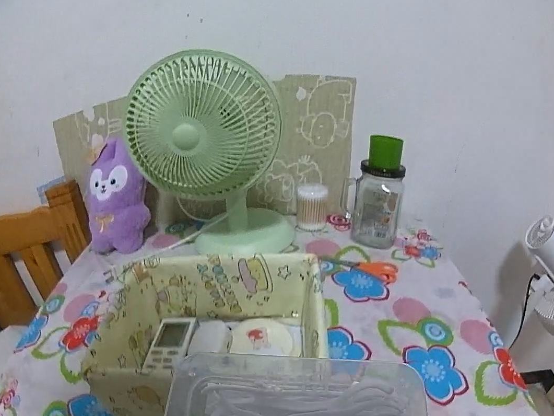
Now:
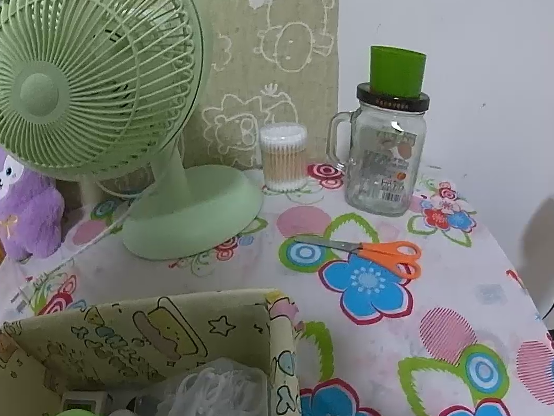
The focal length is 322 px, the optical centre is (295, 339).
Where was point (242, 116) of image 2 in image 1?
[284, 176]
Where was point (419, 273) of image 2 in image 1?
[395, 280]
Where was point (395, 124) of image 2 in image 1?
[384, 187]
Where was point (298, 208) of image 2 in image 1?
[319, 241]
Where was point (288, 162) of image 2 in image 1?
[314, 210]
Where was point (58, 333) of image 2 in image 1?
[185, 268]
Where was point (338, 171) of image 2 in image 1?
[347, 220]
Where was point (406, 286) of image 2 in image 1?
[386, 286]
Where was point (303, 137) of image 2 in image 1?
[325, 194]
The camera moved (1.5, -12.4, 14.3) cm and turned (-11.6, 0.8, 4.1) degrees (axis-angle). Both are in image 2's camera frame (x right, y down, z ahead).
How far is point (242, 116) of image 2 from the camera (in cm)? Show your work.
Same point in image 1: (284, 176)
Lens distortion: too large to triangulate
Estimated depth ≈ 33.9 cm
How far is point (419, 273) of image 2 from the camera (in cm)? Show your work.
Same point in image 1: (395, 280)
Lens distortion: too large to triangulate
Estimated depth ≈ 28.0 cm
